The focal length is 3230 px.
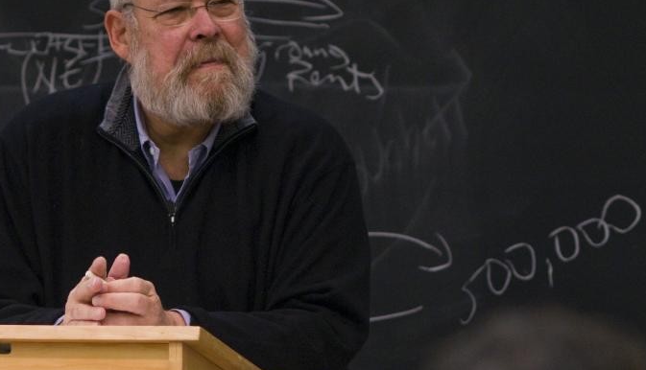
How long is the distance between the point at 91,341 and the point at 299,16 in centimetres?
454

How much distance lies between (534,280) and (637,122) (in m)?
0.51

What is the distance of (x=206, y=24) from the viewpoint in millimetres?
6166

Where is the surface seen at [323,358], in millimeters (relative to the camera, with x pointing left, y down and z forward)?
(-2, 294, 5484)

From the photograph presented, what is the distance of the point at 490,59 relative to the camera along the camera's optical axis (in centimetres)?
871

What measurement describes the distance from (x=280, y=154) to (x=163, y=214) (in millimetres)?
255

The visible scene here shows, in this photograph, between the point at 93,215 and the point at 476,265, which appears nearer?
the point at 93,215

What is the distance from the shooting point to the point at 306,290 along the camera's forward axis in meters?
5.64

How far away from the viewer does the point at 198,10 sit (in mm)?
6182

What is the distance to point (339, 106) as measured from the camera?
878 centimetres

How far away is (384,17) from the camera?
28.9ft

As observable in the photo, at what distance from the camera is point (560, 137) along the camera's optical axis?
8.65 metres

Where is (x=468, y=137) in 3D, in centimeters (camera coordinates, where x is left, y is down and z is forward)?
(-39, -13, 871)

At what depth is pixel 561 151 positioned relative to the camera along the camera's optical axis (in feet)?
28.4

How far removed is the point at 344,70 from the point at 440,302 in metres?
0.69

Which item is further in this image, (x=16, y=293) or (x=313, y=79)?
(x=313, y=79)

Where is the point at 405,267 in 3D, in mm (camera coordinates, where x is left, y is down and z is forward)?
(-223, 224, 8723)

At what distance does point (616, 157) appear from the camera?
8.62 meters

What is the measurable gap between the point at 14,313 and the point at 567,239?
3.29 metres

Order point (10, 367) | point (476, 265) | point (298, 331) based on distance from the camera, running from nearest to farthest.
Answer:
point (10, 367) → point (298, 331) → point (476, 265)

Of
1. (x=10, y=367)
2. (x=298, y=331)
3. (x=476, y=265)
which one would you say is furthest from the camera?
(x=476, y=265)

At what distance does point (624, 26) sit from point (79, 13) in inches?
59.9
